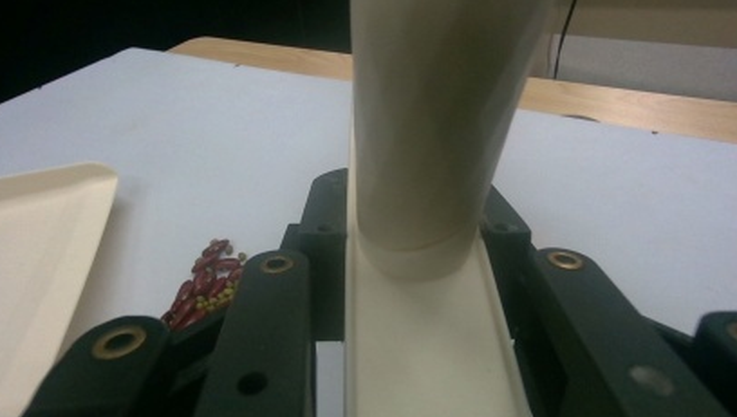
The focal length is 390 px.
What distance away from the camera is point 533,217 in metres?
0.22

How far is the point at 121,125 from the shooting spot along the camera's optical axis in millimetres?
356

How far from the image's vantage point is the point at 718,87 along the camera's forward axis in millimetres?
1142

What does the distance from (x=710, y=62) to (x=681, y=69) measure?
2.50 inches

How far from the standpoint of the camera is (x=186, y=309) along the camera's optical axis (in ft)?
0.64

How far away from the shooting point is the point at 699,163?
9.51 inches

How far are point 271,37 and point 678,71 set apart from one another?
124.7 centimetres

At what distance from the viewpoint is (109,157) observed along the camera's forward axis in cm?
31.4

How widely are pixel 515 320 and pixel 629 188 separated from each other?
196 millimetres

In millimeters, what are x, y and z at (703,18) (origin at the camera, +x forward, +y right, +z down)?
(1052, 906, -514)

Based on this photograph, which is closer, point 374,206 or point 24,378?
point 374,206

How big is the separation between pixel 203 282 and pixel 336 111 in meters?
0.19

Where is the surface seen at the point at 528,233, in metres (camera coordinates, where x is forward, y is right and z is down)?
(0.087, 0.035, 0.006)

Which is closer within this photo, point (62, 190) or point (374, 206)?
point (374, 206)

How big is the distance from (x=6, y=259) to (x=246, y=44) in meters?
0.40

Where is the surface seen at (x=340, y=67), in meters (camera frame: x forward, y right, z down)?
(0.452, -0.032, -0.163)

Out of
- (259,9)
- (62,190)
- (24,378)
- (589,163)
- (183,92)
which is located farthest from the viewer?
(259,9)

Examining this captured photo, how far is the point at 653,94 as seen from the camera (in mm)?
340

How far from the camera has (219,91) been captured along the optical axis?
390 millimetres

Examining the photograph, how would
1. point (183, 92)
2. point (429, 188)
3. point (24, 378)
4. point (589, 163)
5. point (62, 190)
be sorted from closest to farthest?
point (429, 188) → point (24, 378) → point (589, 163) → point (62, 190) → point (183, 92)

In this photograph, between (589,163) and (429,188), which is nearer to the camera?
(429,188)

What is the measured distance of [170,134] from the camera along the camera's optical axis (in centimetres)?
33.3

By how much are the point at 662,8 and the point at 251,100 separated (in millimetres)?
1249
